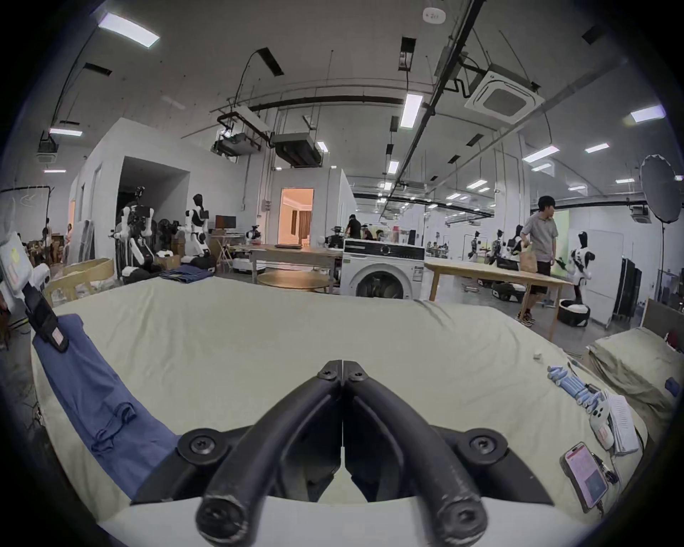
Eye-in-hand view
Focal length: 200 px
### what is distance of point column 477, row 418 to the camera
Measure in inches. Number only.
9.8

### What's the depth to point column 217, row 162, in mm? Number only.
4432

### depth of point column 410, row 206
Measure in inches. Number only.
297.2

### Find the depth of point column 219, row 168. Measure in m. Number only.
4.568

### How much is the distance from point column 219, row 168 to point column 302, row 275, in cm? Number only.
496.9

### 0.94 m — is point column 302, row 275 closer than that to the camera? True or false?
False

